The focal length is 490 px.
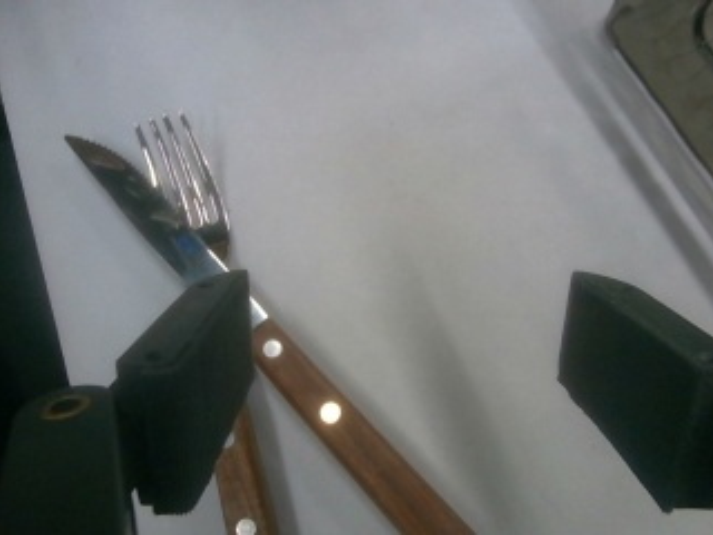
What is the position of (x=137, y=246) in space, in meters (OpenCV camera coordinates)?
(-0.082, -0.008, 0.182)

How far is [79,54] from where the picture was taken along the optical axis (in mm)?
206

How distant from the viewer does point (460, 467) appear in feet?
0.503

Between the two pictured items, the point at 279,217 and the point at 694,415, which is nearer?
the point at 694,415

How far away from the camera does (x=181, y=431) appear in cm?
6.8

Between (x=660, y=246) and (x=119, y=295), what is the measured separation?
193 mm

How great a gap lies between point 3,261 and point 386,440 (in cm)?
21.1

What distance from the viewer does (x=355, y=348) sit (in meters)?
0.165

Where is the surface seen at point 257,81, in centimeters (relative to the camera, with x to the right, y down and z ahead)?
(-4.0, -7.5, 19.5)

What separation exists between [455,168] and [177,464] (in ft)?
0.465

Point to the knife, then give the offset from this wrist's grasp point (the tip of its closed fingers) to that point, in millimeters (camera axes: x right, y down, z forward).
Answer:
(337, 420), offset (-16, 38, 37)

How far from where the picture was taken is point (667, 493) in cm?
7.2

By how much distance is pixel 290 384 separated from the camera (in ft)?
0.501

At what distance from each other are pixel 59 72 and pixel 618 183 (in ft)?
0.749

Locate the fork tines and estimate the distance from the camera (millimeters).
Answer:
[186,177], 187 millimeters

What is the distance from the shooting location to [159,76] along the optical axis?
0.200 meters

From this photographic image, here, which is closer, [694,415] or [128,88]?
[694,415]

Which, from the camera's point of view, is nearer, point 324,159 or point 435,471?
point 435,471

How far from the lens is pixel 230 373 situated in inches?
3.45
